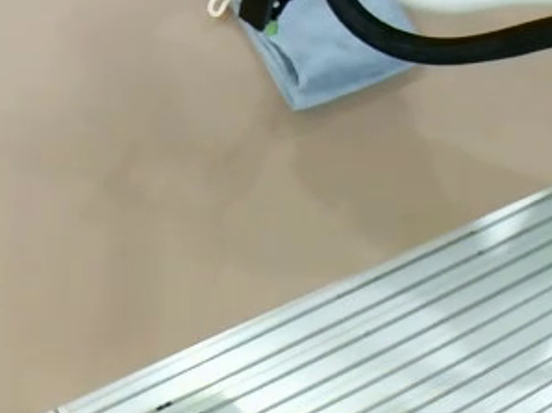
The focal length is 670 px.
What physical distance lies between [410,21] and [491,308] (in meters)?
0.40

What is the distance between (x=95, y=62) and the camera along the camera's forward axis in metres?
0.73

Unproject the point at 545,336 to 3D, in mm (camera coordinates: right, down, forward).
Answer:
(377, 176, 877)

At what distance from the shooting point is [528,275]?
887 millimetres

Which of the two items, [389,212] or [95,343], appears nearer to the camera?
[95,343]

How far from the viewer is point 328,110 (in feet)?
2.47

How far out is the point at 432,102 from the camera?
768mm

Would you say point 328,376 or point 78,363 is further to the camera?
point 328,376

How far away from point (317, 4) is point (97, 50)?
0.26 m

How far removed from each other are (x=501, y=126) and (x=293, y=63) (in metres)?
0.26

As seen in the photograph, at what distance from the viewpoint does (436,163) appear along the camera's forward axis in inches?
29.71

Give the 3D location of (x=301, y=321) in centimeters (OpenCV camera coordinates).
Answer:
(3.1, 14.5, 84.1)

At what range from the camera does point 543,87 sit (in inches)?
31.12

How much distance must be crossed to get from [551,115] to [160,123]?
46.9 centimetres

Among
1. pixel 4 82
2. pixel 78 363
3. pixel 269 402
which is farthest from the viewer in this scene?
pixel 269 402

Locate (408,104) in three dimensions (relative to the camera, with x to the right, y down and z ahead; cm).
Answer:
(15.1, -12.0, 76.3)

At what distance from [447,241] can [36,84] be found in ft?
1.82

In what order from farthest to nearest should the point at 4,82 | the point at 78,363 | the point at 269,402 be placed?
the point at 269,402
the point at 4,82
the point at 78,363

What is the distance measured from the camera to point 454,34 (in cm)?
79.0

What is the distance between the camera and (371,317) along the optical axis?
85.2 centimetres

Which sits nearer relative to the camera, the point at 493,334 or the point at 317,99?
the point at 317,99

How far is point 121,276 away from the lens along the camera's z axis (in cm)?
69.3

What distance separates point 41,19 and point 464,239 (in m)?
0.61
